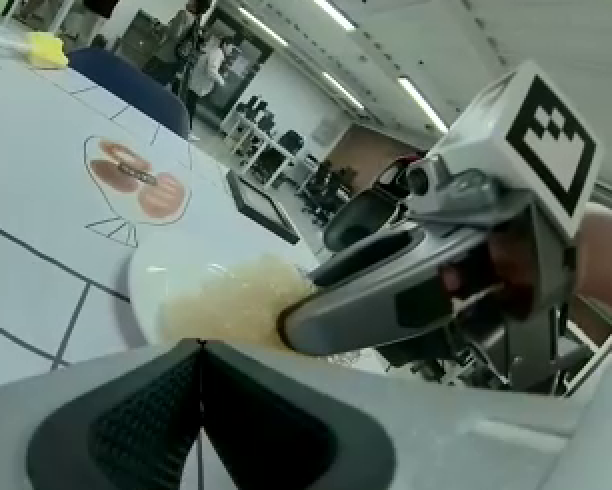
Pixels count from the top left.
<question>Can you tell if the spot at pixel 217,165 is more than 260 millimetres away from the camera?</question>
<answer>Yes</answer>
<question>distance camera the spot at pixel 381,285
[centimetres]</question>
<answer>14.3 centimetres</answer>
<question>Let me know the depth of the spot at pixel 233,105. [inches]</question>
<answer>161.1 inches</answer>
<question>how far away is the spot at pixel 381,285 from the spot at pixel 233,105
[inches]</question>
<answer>180.7 inches</answer>
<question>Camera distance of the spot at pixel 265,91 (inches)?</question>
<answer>162.6 inches</answer>
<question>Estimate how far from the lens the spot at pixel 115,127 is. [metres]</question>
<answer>0.317 metres</answer>
